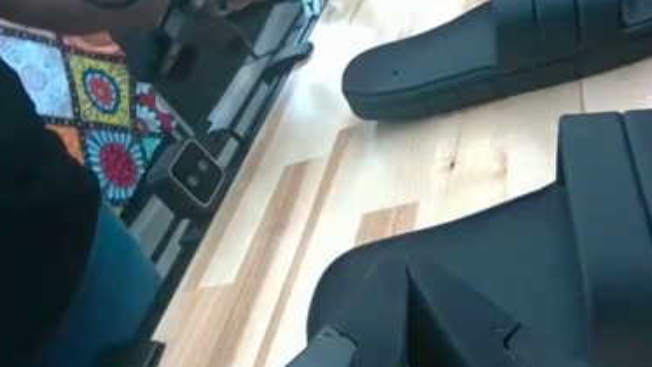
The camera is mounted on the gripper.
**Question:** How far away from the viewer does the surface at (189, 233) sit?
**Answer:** 44.7 cm

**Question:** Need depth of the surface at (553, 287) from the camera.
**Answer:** 20.4 cm

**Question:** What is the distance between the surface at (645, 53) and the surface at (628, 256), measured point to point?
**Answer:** 18.6 cm

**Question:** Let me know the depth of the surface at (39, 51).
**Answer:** 220.5 cm

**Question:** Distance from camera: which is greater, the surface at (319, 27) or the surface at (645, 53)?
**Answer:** the surface at (319, 27)

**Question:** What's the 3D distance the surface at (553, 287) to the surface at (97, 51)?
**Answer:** 253.8 cm

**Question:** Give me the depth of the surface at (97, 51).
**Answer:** 243.5 cm

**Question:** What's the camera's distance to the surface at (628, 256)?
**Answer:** 16.7 cm

